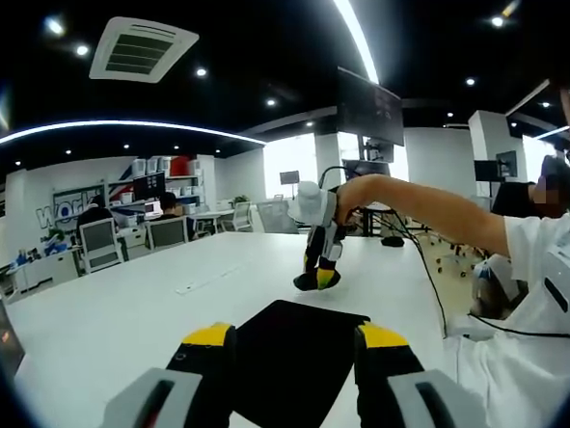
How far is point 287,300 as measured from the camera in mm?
410

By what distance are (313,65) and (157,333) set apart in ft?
10.858

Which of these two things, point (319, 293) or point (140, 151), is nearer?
point (319, 293)

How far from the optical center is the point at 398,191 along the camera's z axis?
314mm

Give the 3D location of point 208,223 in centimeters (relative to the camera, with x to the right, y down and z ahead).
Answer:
(-166.1, 17.9, 421.2)

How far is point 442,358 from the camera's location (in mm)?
159

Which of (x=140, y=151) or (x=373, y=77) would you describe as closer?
(x=373, y=77)

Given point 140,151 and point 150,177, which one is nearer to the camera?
point 150,177

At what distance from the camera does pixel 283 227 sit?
6.963 ft

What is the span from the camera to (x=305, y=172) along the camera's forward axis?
5458 mm

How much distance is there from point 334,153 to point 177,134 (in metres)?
4.063

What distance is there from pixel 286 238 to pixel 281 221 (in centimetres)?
113.4

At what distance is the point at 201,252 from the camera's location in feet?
2.834

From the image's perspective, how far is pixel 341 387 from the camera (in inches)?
6.56

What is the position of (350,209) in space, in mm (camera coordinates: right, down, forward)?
(124, -9, 371)

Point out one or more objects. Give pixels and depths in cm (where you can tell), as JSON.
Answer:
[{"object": "white shirt", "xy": [523, 305]}, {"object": "white desk", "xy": [118, 314]}, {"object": "black mouse", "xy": [311, 281], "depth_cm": 40.6}, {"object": "black cable", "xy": [428, 276]}]

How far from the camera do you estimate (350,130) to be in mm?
847

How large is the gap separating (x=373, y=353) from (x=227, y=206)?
442.1 centimetres
